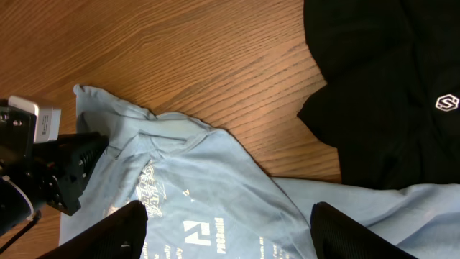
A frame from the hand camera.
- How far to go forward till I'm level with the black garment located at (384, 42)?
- About 0.180m
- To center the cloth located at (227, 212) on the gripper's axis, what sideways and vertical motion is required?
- Left by 0.002m; down by 0.178m
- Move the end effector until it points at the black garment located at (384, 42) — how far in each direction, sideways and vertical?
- Right by 0.158m; up by 0.053m
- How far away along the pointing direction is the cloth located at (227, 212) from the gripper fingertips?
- About 0.183m
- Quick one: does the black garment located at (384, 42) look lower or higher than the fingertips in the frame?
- Higher
